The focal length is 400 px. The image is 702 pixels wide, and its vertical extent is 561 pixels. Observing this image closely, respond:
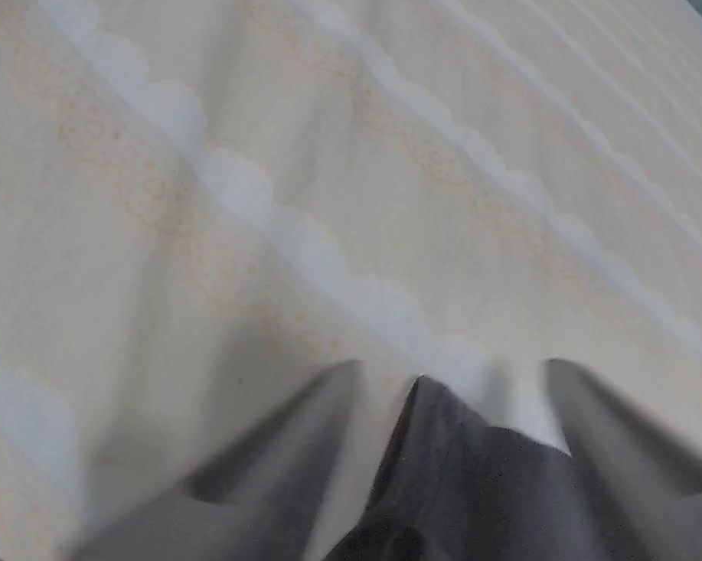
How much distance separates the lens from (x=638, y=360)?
0.138 meters

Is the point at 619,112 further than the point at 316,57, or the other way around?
the point at 619,112

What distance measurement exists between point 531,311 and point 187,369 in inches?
4.14

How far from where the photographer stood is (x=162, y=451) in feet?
0.289

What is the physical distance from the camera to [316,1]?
0.142m

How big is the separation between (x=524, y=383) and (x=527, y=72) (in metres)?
0.159

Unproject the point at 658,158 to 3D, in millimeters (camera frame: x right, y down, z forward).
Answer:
(197, -71, 199)

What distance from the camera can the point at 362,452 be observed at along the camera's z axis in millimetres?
81

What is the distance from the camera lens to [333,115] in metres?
0.127

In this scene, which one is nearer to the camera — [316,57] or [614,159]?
[316,57]

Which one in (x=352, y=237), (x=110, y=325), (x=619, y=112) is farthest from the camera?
(x=619, y=112)

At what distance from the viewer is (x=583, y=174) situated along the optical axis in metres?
0.164

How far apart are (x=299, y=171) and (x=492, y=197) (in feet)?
0.235

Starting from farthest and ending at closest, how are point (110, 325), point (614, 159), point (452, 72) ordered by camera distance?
1. point (614, 159)
2. point (452, 72)
3. point (110, 325)

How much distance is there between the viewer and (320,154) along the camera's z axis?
122 millimetres

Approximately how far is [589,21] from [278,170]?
0.300 m

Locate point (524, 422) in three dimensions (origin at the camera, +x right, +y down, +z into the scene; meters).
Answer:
(0.051, 0.046, 0.117)

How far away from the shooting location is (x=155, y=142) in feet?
0.345

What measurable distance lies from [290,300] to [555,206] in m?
0.114

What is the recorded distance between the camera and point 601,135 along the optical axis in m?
0.182

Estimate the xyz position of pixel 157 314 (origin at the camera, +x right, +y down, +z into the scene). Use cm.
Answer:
(-4.6, 0.9, 9.6)

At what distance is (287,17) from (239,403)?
133 millimetres

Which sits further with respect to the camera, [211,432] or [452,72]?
[452,72]
